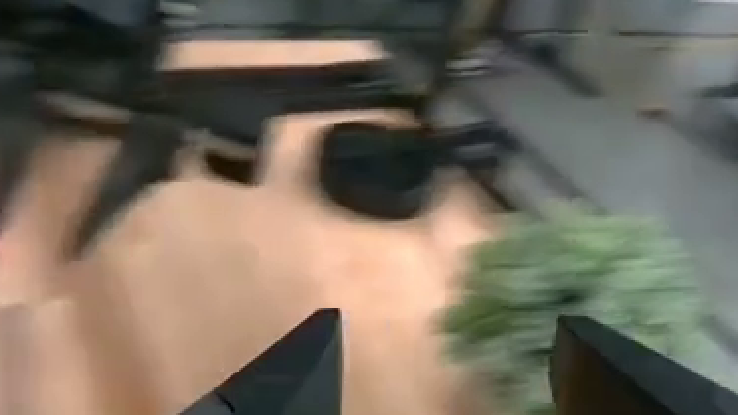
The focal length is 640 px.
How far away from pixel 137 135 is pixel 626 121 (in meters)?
2.960

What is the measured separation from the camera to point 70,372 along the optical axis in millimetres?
375

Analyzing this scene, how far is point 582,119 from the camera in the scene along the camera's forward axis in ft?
9.472

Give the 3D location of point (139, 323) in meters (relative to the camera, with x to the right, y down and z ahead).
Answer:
(-0.146, 0.074, 0.414)

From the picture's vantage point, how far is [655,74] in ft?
11.670

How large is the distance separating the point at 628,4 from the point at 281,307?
14.515ft

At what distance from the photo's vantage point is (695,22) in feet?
13.981

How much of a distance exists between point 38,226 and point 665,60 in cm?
397.8

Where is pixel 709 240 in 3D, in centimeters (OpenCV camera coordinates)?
(122.3, 11.8, 223.4)

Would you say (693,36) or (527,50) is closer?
(527,50)

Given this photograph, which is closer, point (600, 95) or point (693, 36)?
point (600, 95)

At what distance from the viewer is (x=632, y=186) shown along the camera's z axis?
2.447 metres

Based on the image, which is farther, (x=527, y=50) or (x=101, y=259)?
(x=527, y=50)

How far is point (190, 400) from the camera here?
374 millimetres

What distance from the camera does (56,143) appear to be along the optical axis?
0.558 metres

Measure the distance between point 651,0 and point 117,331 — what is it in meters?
4.649

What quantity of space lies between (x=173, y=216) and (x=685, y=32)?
4554 mm

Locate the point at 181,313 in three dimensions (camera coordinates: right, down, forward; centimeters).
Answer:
(-12.4, 7.0, 42.7)

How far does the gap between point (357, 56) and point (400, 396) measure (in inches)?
19.30

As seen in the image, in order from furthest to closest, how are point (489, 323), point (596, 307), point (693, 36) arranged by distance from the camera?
point (693, 36) > point (489, 323) > point (596, 307)

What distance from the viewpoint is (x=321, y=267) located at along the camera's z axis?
488 mm

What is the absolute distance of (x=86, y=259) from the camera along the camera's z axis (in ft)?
1.477

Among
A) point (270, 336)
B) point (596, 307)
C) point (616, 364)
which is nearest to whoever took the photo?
point (616, 364)
